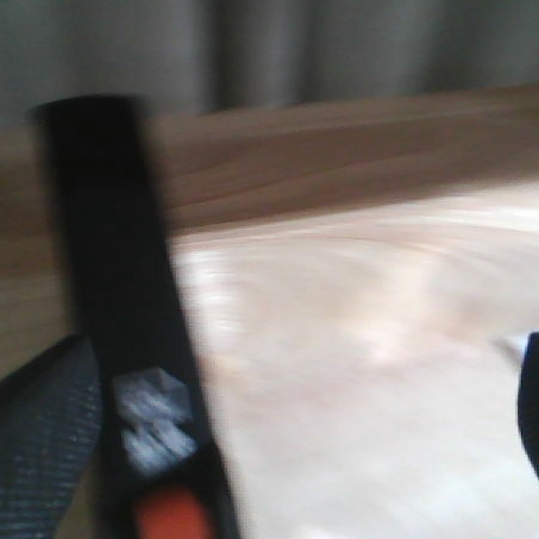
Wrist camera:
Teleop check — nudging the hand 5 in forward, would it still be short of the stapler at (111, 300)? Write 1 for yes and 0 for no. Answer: 0
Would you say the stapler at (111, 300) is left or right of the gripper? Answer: left
